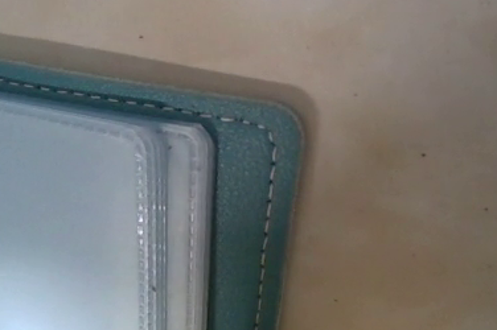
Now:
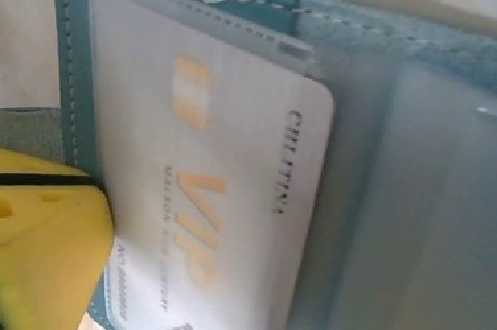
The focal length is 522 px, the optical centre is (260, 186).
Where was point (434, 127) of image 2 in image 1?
out of view
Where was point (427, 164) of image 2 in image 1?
out of view
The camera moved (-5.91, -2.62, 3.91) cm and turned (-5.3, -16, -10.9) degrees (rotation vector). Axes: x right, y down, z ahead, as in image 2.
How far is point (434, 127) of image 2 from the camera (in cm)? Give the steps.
Match in image 1: out of view, so can't triangulate
Depth: about 6.8 cm
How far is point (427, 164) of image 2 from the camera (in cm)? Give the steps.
Match in image 1: out of view, so can't triangulate
Depth: about 6.8 cm
